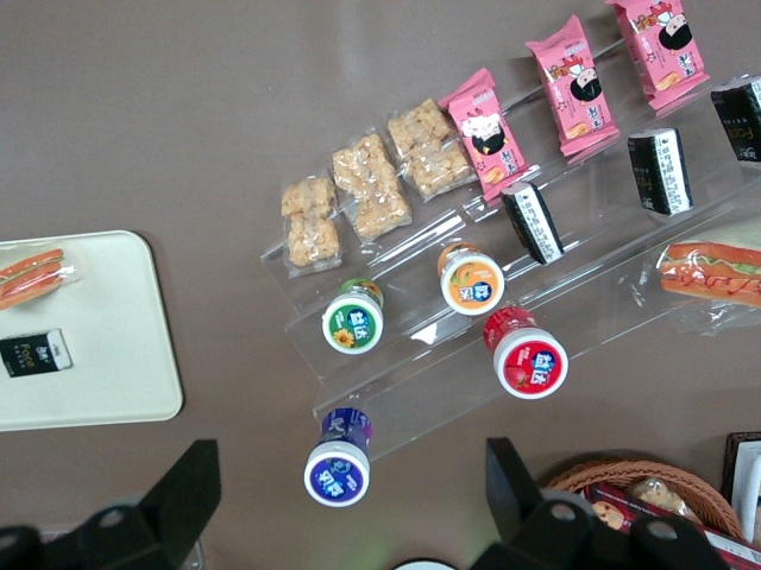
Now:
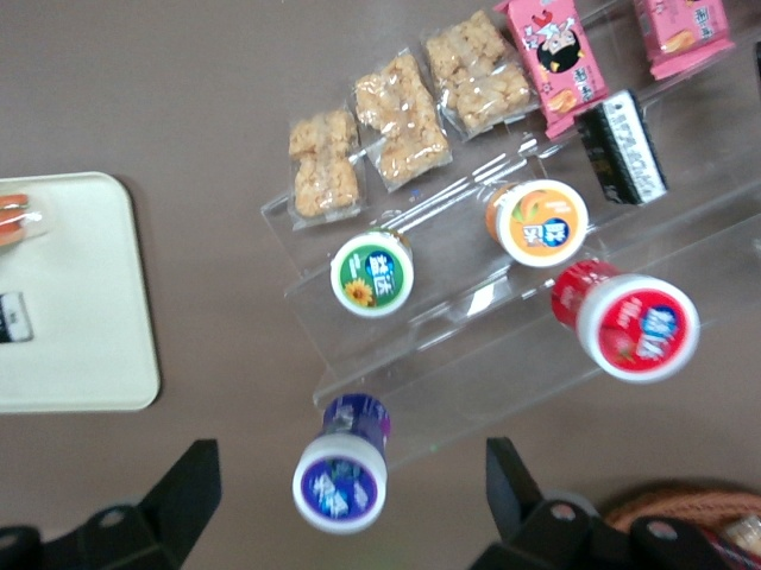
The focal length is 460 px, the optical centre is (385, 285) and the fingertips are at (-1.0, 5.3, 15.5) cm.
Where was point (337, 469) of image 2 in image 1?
[334, 466]
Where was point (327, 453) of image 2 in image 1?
[327, 455]
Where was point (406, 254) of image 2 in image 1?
[376, 309]
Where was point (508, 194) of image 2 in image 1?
[448, 263]
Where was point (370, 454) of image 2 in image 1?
[357, 454]
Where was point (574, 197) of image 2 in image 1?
[494, 267]
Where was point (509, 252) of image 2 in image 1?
[450, 305]
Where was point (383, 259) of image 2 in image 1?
[360, 314]
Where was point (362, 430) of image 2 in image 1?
[350, 437]
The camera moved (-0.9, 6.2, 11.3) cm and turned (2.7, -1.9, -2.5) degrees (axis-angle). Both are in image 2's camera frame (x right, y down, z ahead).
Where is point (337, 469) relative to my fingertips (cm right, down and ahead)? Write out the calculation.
Same point in image 1: (334, 466)
Lens distortion: small
Without the rotation = (334, 466) rotated by (-2.7, 1.9, 2.5) degrees = (340, 489)
Shift in y = 489 − 469 = 20 px
Pixels from centre = 489 − 285 = 204 px
Depth = (focal length × move down − pixels from centre × move ahead) / shift = (460 × 6.2 − 204 × 11.3) / 20 = (2852 − 2305.2) / 20 = 546.8 / 20 = 27.3 cm
Right of the camera = (x − centre x) × depth / focal length = (337 − 385) × 27.3 / 460 = -2.8 cm
Down from the camera = (y − centre y) × depth / focal length = (469 − 285) × 27.3 / 460 = 10.9 cm
Offset = (right, down, depth) − fingertips = (-2.8, 10.9, 27.3) − (-1.0, 5.3, 15.5) = (-1.8, 5.6, 11.8) cm
Between the fingers? no
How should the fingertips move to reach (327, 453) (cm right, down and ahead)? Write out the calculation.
Same point in image 1: (327, 455)
Lens distortion: small, but there's too little parallax to triangulate reliably
Depth by eye ≈ 26.1 cm
Right of the camera = (x − centre x) × depth / focal length = (327 − 385) × 26.1 / 460 = -3.3 cm
Down from the camera = (y − centre y) × depth / focal length = (453 − 285) × 26.1 / 460 = 9.5 cm
Offset = (right, down, depth) − fingertips = (-3.3, 9.5, 26.1) − (-1.0, 5.3, 15.5) = (-2.3, 4.2, 10.6) cm
Between the fingers? no
